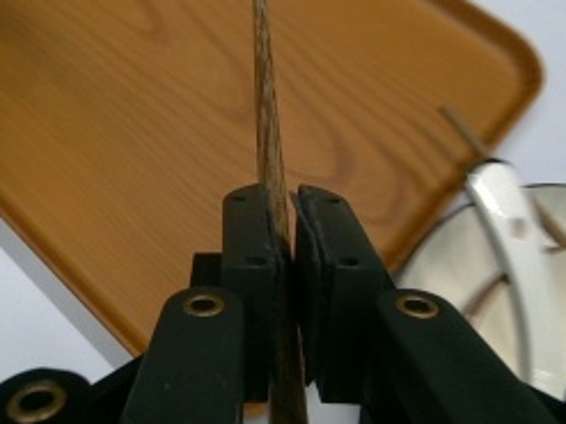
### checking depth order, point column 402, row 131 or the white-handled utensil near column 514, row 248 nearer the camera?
white-handled utensil near column 514, row 248

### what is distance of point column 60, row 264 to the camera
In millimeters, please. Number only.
198

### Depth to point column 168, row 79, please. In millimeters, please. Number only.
247

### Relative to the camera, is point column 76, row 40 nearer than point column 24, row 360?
No

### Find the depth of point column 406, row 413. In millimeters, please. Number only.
68

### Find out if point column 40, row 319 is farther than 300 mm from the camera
No

